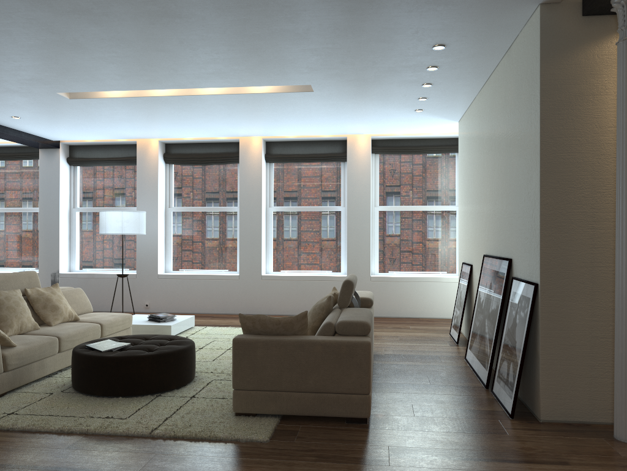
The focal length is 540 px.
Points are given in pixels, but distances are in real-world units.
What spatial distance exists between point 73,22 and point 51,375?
315 centimetres

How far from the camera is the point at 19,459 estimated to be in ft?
10.6

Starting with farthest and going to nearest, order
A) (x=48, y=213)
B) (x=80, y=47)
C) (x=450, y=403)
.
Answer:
(x=48, y=213), (x=80, y=47), (x=450, y=403)

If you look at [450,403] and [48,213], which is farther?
[48,213]

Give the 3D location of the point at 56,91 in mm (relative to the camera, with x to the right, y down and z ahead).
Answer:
(-2982, -1663, 6289)

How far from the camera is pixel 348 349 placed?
3826 mm

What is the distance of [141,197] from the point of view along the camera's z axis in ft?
31.1

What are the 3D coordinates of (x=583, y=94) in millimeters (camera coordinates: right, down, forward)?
(1920, -1000, 3865)

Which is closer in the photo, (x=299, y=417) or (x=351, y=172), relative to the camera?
(x=299, y=417)

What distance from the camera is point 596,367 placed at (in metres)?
3.85

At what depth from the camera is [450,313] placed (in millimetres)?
8847

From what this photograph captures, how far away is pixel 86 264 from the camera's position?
9.96 metres

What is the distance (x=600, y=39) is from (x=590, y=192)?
3.57 feet

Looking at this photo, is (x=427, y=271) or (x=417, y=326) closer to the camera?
(x=417, y=326)

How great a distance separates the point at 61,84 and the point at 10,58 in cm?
89

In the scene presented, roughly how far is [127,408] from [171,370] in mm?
512

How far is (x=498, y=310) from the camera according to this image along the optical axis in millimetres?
4788

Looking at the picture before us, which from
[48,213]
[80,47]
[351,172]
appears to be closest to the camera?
[80,47]

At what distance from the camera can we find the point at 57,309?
18.9 ft

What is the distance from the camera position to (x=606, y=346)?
3838 millimetres

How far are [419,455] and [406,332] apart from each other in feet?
14.2

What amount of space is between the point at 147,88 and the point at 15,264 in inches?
230

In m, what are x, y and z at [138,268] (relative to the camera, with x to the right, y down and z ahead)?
(-3.07, 0.57, 9.49)
